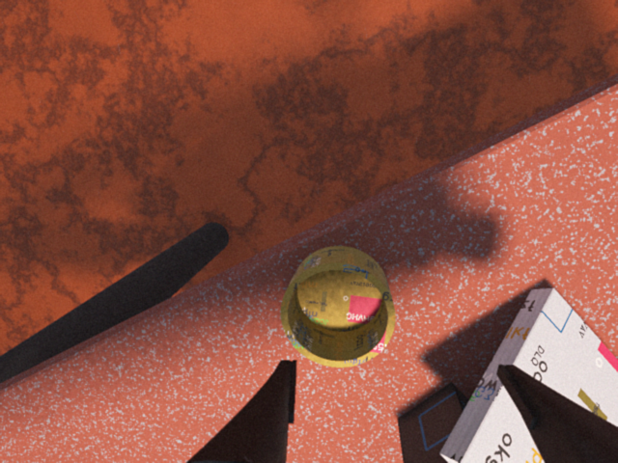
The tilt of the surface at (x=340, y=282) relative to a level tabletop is 0°.
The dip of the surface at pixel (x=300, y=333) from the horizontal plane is 89°.
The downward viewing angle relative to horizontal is 74°.
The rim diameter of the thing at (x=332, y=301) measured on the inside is 48 millimetres.
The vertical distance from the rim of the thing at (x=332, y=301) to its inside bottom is 28 millimetres.
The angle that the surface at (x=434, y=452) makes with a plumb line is 0°.
